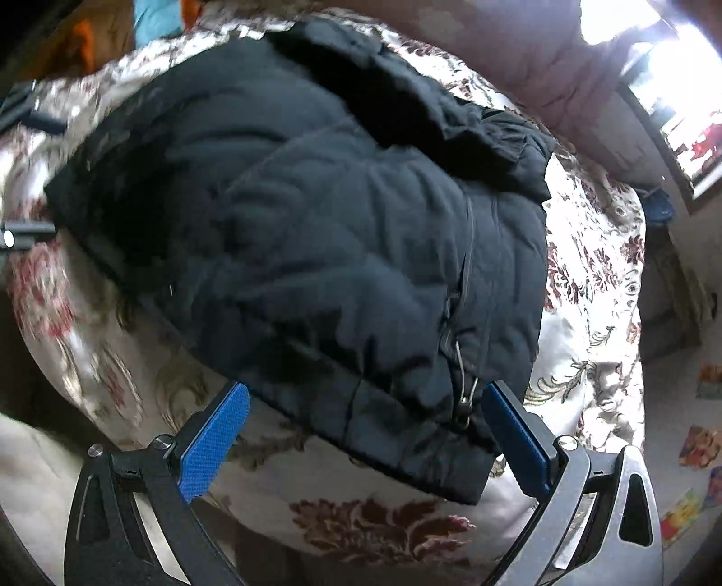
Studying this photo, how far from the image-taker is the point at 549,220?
0.361m

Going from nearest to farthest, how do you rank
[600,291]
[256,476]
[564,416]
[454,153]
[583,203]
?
[256,476], [564,416], [454,153], [600,291], [583,203]

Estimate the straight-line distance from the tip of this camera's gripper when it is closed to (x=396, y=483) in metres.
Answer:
0.146

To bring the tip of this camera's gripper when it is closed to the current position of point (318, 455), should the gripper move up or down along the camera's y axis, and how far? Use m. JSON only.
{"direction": "down", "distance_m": 0.090}

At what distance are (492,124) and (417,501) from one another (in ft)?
1.727

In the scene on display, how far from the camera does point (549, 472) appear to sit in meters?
0.057

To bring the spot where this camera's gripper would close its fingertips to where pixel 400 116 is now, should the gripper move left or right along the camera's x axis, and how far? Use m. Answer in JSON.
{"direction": "right", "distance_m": 0.045}

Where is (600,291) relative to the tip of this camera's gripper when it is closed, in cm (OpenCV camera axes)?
(53.1, -6.6, 32.3)

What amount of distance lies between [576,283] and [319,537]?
0.492 metres

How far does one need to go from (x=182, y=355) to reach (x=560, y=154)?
1.131 m

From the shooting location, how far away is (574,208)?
1.847 ft

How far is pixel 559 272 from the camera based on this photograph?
33.0 centimetres

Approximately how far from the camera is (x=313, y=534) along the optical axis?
7.12 inches

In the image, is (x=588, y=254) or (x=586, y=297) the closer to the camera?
(x=586, y=297)

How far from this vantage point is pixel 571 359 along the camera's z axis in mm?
281

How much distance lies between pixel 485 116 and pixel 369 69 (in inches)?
10.26

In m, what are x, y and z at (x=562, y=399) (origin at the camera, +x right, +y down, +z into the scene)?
(0.240, 0.114, 0.256)

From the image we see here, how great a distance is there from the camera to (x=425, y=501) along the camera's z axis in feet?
0.665

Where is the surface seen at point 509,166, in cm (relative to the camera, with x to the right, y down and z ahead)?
(18.3, -17.2, 28.1)

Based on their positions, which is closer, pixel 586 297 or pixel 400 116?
pixel 400 116

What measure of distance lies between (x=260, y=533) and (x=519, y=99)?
1361 millimetres

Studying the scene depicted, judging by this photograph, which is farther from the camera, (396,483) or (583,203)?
(583,203)

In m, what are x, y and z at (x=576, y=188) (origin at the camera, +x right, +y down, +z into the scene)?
(0.726, -0.395, 0.672)

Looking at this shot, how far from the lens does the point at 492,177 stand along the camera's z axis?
294mm

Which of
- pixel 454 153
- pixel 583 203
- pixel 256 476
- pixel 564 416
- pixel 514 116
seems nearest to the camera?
pixel 256 476

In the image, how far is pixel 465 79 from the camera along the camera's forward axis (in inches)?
23.78

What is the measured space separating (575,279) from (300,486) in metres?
0.473
